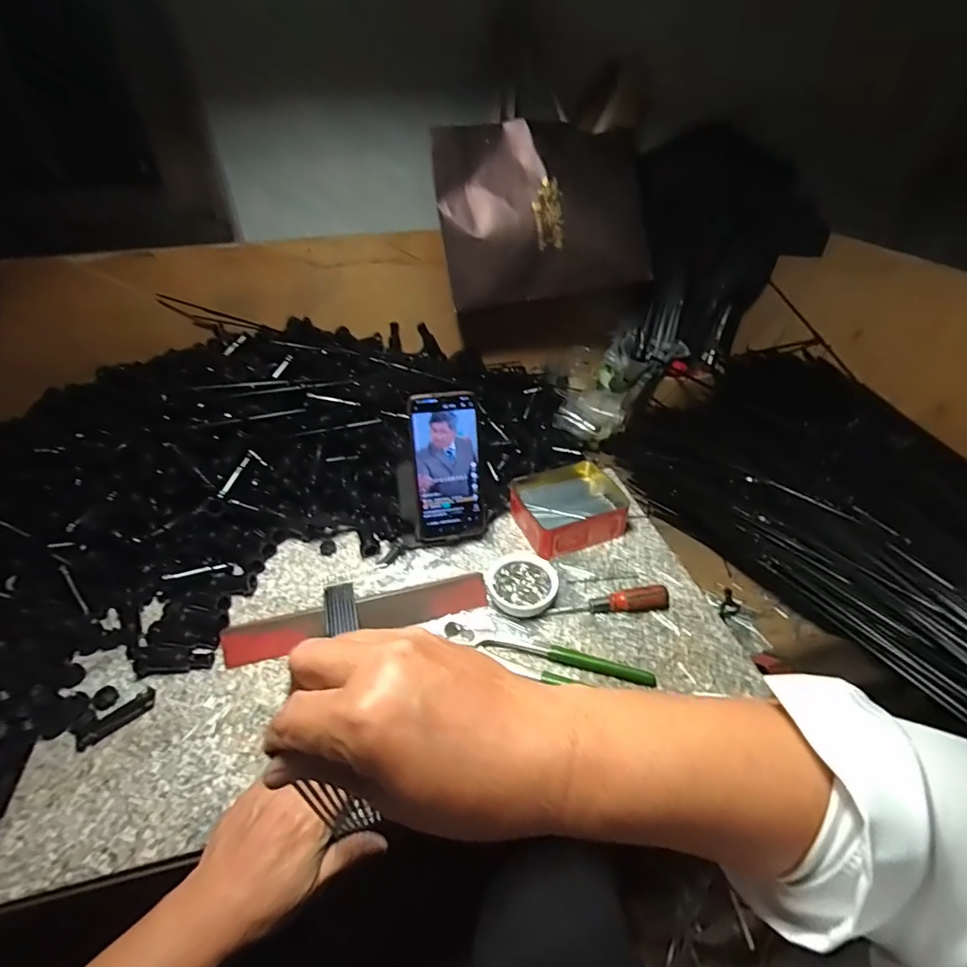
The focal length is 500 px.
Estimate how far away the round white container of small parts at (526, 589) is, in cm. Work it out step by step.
Edges: (485, 585), (559, 585)
Actual size parallel to the image plane ≈ 8.0 cm
Size in pixels = 559 - 485 = 74 px
Depth = focal length × actual size / size in pixels = 500 × 8.0 / 74 = 54.1 cm
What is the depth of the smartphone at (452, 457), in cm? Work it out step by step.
Edges: (443, 392), (452, 540)
Actual size parallel to the image plane ≈ 16.8 cm
Size in pixels = √((452 - 443)² + (540 - 392)²) = 148 px
Depth = focal length × actual size / size in pixels = 500 × 16.8 / 148 = 56.8 cm
